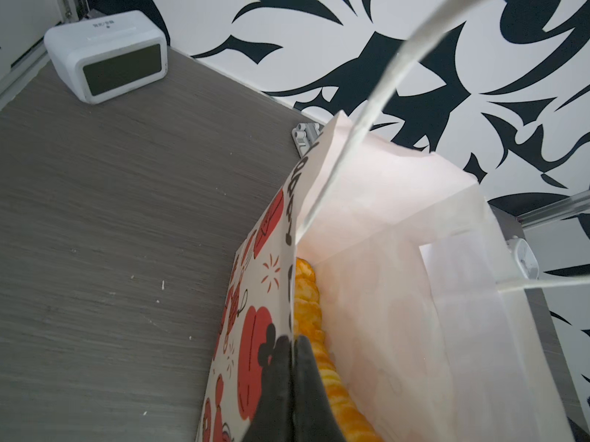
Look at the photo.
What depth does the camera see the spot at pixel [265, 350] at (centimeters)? About 11.3 centimeters.
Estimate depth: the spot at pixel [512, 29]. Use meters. About 0.385 meters.
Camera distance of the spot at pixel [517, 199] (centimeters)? About 70.7 centimeters.
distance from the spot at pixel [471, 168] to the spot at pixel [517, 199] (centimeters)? About 20.3 centimeters.
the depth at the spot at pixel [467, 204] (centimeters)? About 19.0 centimeters.
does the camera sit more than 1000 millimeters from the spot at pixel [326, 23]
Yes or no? No.
